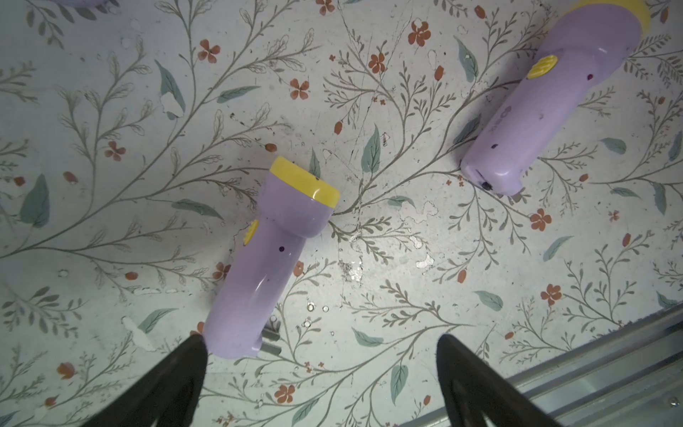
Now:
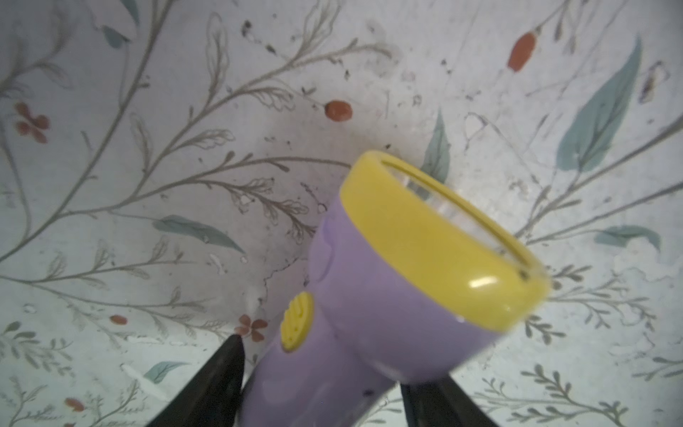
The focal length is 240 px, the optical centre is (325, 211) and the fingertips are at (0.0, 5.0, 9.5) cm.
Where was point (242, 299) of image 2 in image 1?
[219, 251]
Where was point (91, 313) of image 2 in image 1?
[112, 272]
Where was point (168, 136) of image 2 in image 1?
[189, 158]
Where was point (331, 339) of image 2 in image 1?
[269, 225]
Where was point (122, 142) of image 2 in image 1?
[164, 160]
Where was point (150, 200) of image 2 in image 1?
[172, 190]
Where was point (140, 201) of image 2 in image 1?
[167, 191]
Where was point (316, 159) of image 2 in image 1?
[261, 168]
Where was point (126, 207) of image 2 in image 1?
[157, 195]
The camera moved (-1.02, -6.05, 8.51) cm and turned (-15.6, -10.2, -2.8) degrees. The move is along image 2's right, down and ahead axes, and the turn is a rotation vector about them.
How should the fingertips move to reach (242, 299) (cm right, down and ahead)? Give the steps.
In image 1: (219, 251)
Lens distortion: small
With the camera's turn undone = (219, 251) rotated by (15.6, 10.2, 2.8) degrees = (267, 181)
Disparity in y = 181 - 299 = -118 px
Pixels from centre = 181 - 211 = -30 px
Depth = (focal length · move down - pixels from centre · move ahead) / disparity = (240 · (-6.05) - (-30) · 8.51) / (-118) = (-1452 - (-255.3)) / (-118) = -1196.7 / (-118) = 10.1 cm
Right of the camera ≈ -3.5 cm
Down from the camera ≈ 3.5 cm
Offset = (right, down, depth) - fingertips = (-3.5, 3.5, 10.1) - (0.0, 5.0, 9.5) = (-3.5, -1.5, 0.6) cm
If I closed now, would that point be between the fingertips? maybe
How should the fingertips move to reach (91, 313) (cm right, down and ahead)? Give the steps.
In image 1: (112, 272)
Lens distortion: small
With the camera's turn undone = (112, 272) rotated by (15.6, 10.2, 2.8) degrees = (181, 194)
Disparity in y = 194 - 313 = -119 px
Pixels from centre = 194 - 211 = -17 px
Depth = (focal length · move down - pixels from centre · move ahead) / disparity = (240 · (-6.05) - (-17) · 8.51) / (-119) = (-1452 - (-144.67)) / (-119) = -1307.33 / (-119) = 11.0 cm
Right of the camera ≈ -10.8 cm
Down from the camera ≈ 4.4 cm
Offset = (right, down, depth) - fingertips = (-10.8, 4.4, 11.0) - (0.0, 5.0, 9.5) = (-10.8, -0.6, 1.5) cm
If I closed now, would that point be between the fingertips? no
